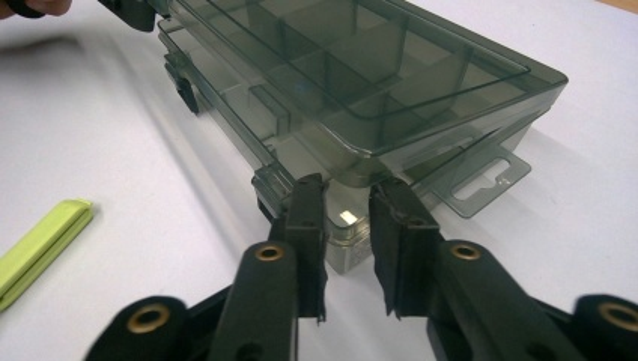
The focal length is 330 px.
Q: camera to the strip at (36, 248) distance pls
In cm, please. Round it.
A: 14
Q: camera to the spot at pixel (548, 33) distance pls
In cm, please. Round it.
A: 26
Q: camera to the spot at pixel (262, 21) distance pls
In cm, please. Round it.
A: 21
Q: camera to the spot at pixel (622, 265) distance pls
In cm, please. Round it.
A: 14
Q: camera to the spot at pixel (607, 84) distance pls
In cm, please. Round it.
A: 22
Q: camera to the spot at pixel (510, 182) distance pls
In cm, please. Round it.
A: 13
